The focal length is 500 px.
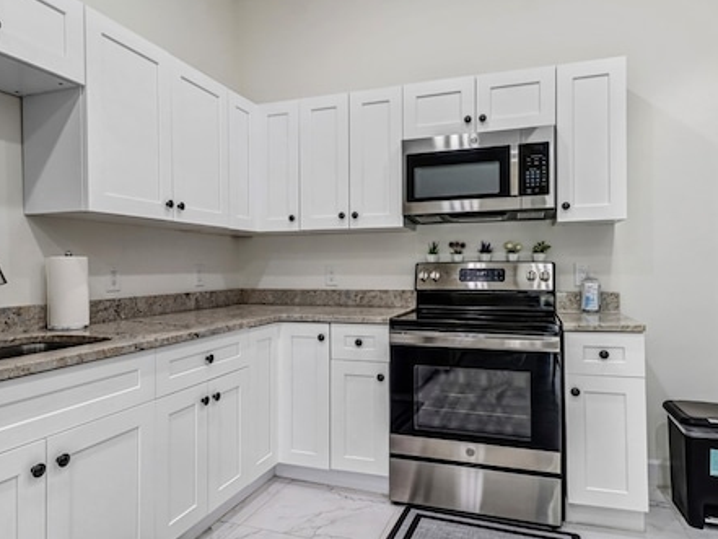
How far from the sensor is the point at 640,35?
2.82 m

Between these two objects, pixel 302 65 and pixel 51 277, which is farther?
pixel 302 65

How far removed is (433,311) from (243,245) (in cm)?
149

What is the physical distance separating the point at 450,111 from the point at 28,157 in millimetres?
1996

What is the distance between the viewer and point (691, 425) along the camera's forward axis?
225cm

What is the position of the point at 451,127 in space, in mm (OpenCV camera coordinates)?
(498, -756, 2748)

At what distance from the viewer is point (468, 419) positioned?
232 centimetres

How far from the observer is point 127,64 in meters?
2.19

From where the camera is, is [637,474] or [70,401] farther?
[637,474]

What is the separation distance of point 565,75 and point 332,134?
1264 mm

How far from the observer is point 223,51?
11.5 feet

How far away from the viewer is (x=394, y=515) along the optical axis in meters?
2.33

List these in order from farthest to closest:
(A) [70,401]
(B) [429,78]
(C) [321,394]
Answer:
(B) [429,78] → (C) [321,394] → (A) [70,401]

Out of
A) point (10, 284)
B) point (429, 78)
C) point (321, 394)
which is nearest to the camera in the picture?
point (10, 284)

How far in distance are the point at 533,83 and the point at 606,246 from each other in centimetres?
97

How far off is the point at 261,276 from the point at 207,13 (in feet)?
5.67

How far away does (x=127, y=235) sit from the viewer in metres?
2.60

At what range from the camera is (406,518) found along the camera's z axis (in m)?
2.30

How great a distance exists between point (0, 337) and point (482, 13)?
3009mm

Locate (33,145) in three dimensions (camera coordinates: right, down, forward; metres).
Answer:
(-1.32, -0.50, 2.06)

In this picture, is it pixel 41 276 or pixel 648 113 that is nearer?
pixel 41 276

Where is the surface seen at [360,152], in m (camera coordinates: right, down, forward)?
(0.01, -0.67, 2.92)

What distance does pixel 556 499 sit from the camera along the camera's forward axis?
2.18 m
